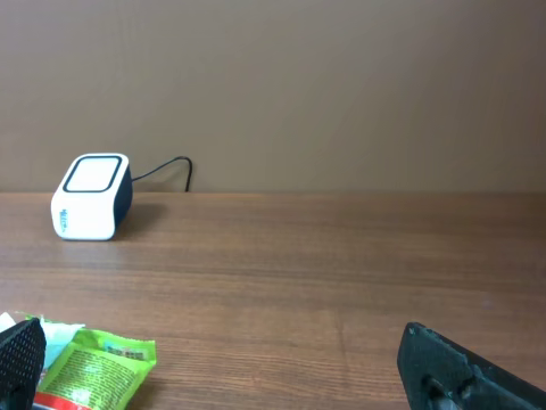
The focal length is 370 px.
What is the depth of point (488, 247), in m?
0.448
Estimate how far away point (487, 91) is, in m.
0.524
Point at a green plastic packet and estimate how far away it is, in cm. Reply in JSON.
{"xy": [100, 369], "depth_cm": 26.5}
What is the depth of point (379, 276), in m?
0.408
